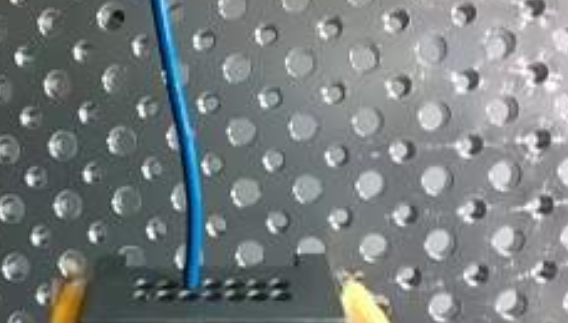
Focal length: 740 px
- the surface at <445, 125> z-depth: 24 centimetres
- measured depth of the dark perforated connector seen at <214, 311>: 12 centimetres
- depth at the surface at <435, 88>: 24 centimetres
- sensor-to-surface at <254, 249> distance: 24 centimetres
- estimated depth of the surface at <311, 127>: 24 centimetres
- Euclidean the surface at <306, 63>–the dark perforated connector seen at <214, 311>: 14 centimetres
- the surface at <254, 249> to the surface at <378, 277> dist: 4 centimetres
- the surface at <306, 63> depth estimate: 24 centimetres
